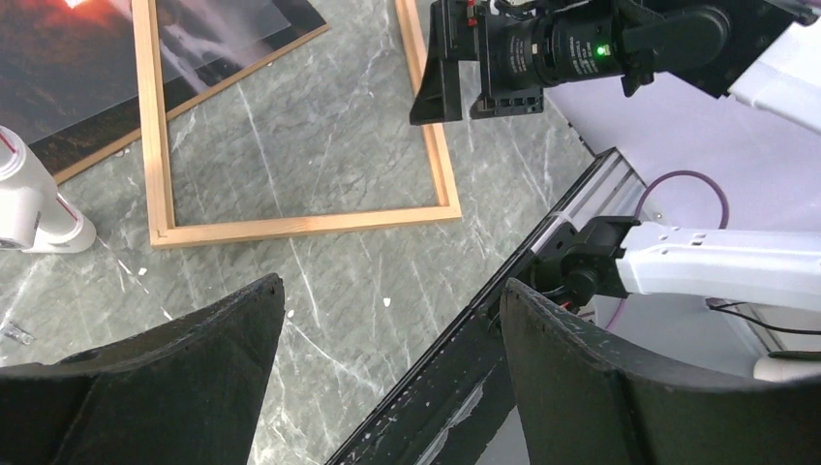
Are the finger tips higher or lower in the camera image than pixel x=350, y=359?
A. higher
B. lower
A
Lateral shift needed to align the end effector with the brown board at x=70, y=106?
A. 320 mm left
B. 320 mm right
A
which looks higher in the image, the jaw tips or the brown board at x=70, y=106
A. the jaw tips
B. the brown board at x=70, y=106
B
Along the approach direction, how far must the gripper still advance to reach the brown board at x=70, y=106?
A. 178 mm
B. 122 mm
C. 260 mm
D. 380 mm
C
